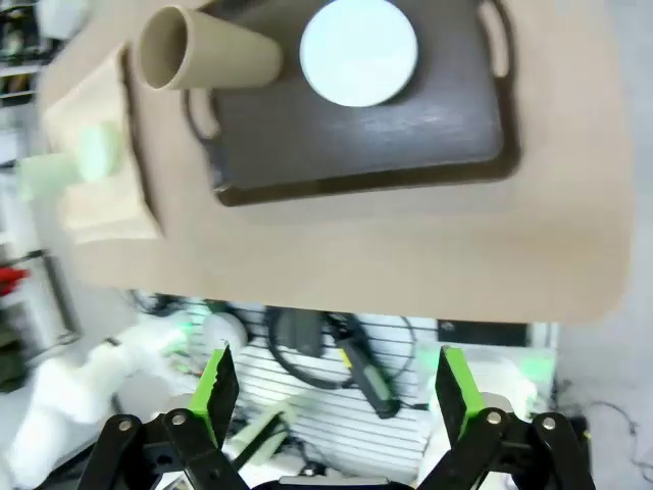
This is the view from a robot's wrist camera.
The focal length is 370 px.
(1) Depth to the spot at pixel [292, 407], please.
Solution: 834 mm
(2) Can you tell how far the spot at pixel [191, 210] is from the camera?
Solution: 568 mm
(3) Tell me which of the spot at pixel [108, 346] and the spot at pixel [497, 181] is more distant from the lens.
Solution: The spot at pixel [108, 346]
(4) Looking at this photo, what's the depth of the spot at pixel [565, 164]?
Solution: 311 mm
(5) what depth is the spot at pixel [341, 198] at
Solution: 440 mm
